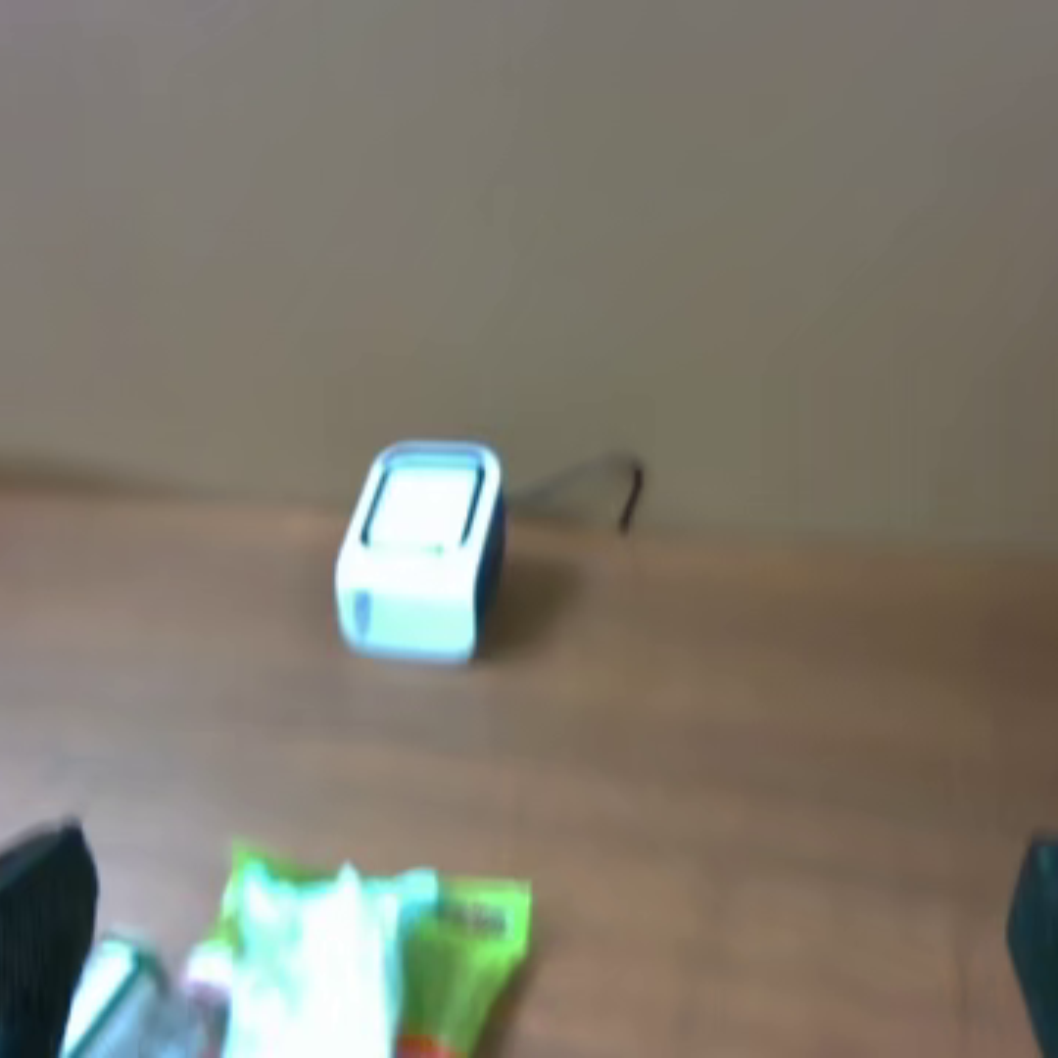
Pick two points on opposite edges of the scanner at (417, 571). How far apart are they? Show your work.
Actual size ≈ 14.5 cm
Endpoints: (410, 657), (430, 441)
Size in pixels = √((430 - 410)² + (657 - 441)²) = 217 px
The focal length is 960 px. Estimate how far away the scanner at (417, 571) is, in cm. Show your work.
Depth = focal length · actual size / size in pixels = 960 · 14.5 / 217 = 64.1 cm
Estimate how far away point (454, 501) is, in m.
0.607
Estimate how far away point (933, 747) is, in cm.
50.6
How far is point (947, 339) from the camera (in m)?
0.578
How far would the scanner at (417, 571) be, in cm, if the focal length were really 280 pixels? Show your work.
Depth = focal length · actual size / size in pixels = 280 · 14.5 / 217 = 18.7 cm
